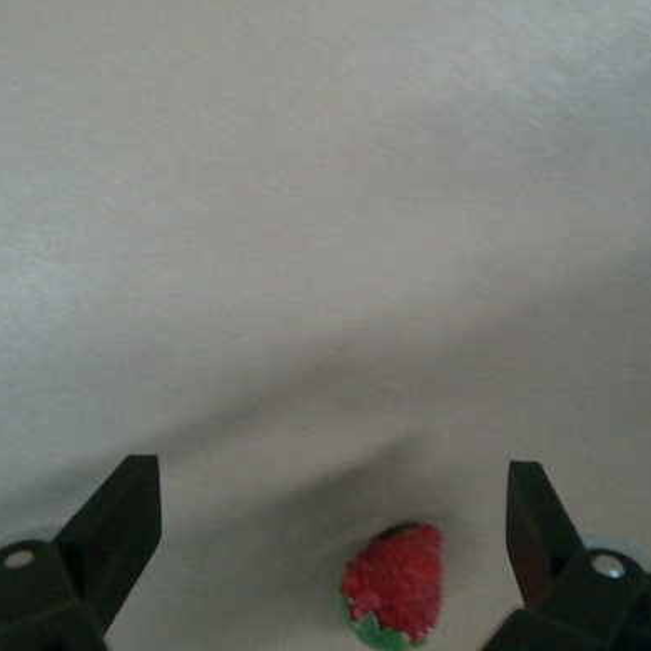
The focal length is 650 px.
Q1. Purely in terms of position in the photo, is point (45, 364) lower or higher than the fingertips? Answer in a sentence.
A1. In the photo, point (45, 364) appears higher than the fingertips.

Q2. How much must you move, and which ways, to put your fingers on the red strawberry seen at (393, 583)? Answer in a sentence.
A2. The TCP reaches the red strawberry seen at (393, 583) after a tool-frame translation of 1.6 centimeters right, 3.4 centimeters down and 2.0 centimeters forward.

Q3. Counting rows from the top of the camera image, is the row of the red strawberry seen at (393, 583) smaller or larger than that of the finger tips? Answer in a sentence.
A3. The row number is larger for the red strawberry seen at (393, 583).

